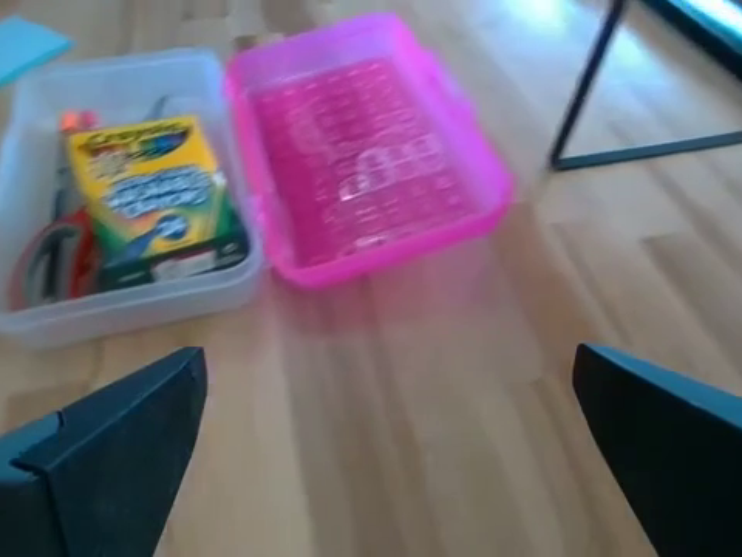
Estimate the left/right move needed to align the gripper with the yellow-green crayon box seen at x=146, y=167. Give it in cm.
Answer: Left: 12.0cm.
If the end effector travels 10cm straight along where it's pointed, does it stop short of the yellow-green crayon box? Return a boolean.
Answer: True
Given the wrist camera frame, should the end effector be moved up or down to point directly at the yellow-green crayon box?
Answer: Up.
